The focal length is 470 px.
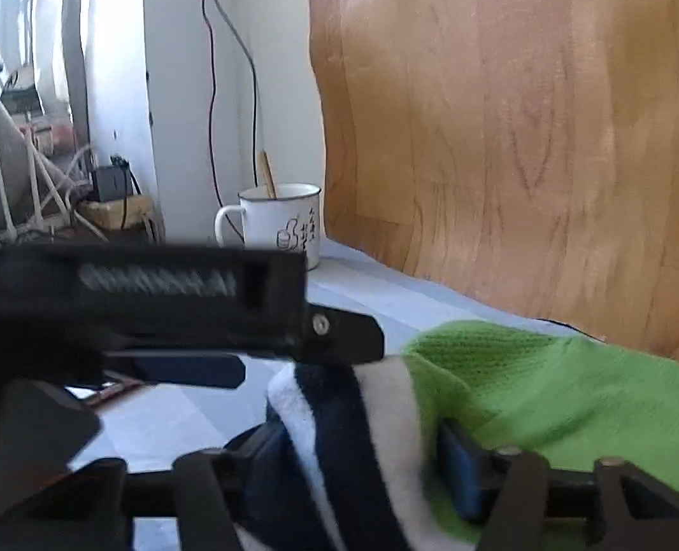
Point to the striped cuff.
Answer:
[351,420]

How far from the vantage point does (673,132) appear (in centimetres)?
22.9

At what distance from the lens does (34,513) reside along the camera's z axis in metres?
0.064

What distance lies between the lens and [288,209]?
0.496m

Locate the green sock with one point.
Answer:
[593,401]

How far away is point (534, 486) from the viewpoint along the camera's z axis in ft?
0.253

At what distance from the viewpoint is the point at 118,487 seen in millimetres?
76

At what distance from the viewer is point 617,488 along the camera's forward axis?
72 millimetres

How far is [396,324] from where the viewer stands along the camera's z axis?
410 millimetres

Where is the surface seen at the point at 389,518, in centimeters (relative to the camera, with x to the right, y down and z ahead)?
(1.2, 6.1, 10.7)

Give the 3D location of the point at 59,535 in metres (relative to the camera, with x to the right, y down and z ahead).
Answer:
(-0.043, 0.037, 0.054)

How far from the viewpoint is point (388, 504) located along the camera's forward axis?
10.8 cm
